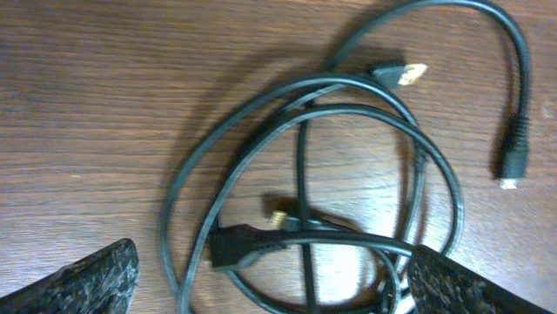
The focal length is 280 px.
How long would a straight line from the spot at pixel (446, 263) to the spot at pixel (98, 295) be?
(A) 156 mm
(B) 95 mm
B
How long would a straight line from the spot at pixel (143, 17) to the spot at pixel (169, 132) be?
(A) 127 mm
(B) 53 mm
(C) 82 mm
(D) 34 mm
B
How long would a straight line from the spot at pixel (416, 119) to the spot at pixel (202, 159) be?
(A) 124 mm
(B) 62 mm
A
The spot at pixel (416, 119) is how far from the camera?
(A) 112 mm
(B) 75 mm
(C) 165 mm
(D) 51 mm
C
